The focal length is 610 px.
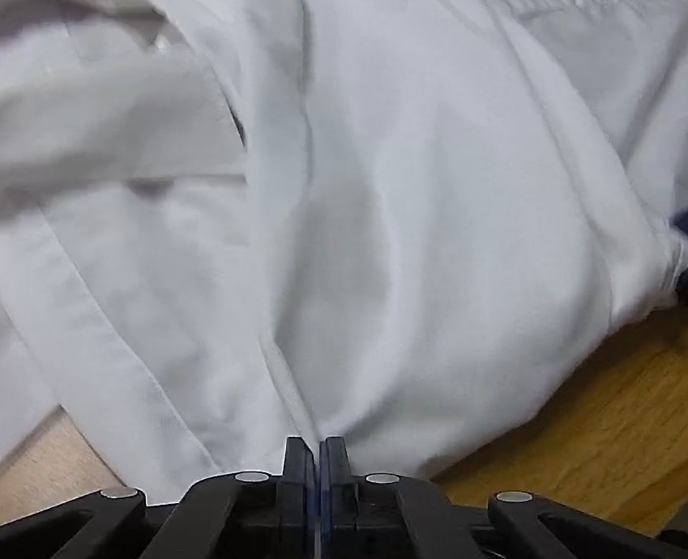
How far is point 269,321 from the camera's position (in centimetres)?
17.3

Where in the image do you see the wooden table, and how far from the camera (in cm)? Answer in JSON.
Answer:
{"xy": [645, 411], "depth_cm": 20.1}

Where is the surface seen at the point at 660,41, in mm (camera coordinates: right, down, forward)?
(224, -167, 358)

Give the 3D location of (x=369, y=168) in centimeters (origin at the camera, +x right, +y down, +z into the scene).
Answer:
(0.9, -4.0, 21.3)

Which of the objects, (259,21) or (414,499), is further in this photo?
(259,21)

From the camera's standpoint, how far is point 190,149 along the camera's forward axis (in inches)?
8.42

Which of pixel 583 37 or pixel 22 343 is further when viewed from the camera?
pixel 583 37

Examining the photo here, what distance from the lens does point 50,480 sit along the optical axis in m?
0.159

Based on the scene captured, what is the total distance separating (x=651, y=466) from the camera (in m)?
0.189

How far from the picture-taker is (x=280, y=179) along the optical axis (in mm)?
200

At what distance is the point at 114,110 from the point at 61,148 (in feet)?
0.079

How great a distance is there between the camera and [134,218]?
0.666 ft

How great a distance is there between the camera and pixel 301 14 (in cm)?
25.9

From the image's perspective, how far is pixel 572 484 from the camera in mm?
182

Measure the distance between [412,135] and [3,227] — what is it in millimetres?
156

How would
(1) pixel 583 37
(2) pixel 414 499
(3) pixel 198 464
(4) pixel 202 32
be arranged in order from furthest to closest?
(1) pixel 583 37 → (4) pixel 202 32 → (3) pixel 198 464 → (2) pixel 414 499

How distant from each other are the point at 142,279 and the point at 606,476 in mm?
171

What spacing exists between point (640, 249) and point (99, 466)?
0.196m
